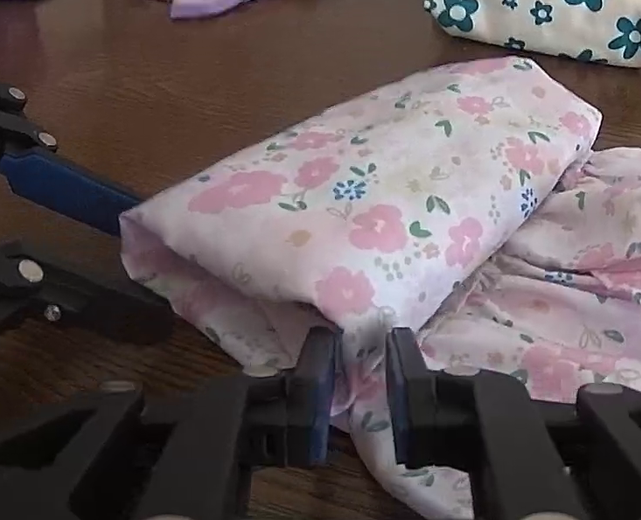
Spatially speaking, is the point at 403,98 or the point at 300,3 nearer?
the point at 403,98

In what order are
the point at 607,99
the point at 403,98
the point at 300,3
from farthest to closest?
the point at 300,3
the point at 607,99
the point at 403,98

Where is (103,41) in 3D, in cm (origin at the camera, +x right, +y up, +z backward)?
(-15.1, 14.6, -41.5)

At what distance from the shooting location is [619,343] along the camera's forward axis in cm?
16.4

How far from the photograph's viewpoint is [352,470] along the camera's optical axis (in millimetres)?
160

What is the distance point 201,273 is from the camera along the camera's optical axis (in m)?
0.20

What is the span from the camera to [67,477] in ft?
0.22

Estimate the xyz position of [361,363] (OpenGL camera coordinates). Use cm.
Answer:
(1.0, -2.5, -15.5)

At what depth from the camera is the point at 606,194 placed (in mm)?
194

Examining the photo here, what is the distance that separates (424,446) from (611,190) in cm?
13.2

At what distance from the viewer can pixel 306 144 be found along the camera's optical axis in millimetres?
198

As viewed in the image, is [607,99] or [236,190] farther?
[607,99]

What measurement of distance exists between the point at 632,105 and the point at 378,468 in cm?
27.7

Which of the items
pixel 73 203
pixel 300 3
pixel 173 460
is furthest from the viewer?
pixel 300 3

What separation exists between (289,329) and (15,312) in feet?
0.23

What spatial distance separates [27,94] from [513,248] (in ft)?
0.98

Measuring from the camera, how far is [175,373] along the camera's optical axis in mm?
197

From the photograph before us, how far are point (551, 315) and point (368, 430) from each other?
64 millimetres

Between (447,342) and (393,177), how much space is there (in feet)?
0.16

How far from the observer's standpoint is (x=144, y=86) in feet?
1.17

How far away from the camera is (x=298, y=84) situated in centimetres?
35.3

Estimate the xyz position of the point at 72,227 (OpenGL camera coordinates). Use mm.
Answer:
(-102, 11, -255)

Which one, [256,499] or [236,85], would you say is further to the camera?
[236,85]
